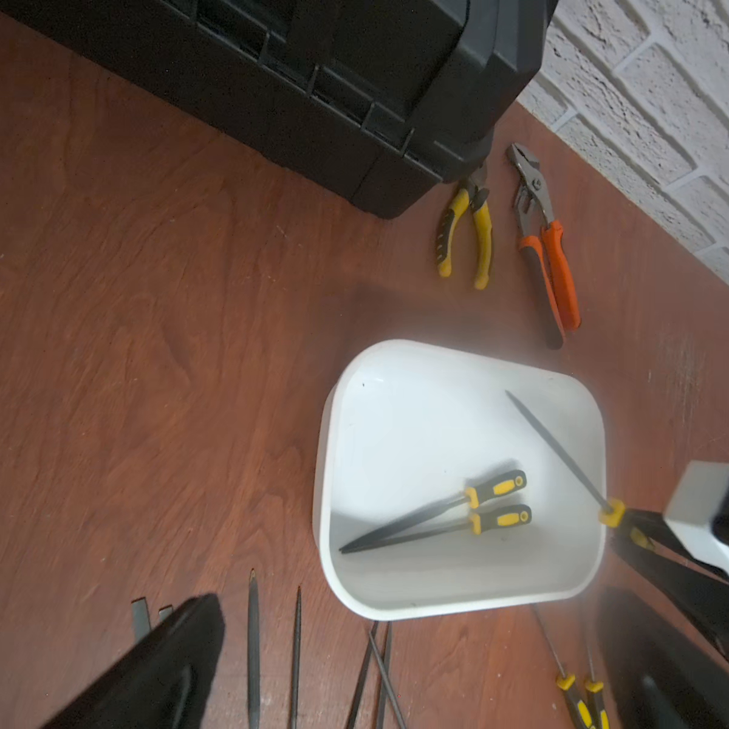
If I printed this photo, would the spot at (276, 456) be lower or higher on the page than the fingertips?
Higher.
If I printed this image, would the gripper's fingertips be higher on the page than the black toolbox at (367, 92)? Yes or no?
No.
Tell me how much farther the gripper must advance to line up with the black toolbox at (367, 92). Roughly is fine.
About 21 centimeters.
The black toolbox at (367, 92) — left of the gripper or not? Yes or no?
yes
